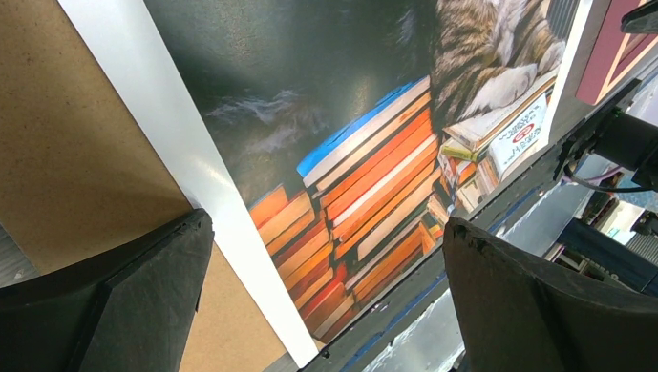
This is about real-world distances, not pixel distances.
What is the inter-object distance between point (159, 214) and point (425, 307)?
0.370 m

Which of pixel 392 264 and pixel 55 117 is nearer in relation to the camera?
pixel 55 117

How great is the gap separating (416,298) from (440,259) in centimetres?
4.5

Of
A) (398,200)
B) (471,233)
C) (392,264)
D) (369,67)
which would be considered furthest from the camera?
(392,264)

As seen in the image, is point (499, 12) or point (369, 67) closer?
point (369, 67)

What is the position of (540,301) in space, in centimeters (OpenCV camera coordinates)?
(4.1, 2.2, 8.0)

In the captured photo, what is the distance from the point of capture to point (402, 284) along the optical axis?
0.361 m

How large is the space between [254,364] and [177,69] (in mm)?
191

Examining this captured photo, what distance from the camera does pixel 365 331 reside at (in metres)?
0.360

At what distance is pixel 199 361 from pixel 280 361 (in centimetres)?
8.0

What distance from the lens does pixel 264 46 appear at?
0.130 metres

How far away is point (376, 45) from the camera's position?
6.47 inches

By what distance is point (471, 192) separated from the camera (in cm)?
33.5

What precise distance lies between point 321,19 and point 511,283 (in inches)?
3.99

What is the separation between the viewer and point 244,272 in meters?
0.188

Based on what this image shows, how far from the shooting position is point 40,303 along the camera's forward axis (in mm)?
65

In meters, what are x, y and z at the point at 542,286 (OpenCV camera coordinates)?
(0.043, 0.020, 0.082)

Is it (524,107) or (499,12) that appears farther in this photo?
(524,107)

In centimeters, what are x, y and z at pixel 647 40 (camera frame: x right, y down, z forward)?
(33.3, -15.2, 41.8)

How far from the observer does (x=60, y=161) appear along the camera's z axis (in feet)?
0.354

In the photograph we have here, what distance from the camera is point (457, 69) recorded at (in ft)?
0.707

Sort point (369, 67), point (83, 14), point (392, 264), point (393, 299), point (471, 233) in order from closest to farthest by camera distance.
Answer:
point (83, 14) < point (471, 233) < point (369, 67) < point (392, 264) < point (393, 299)

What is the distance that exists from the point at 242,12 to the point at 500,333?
11.0cm
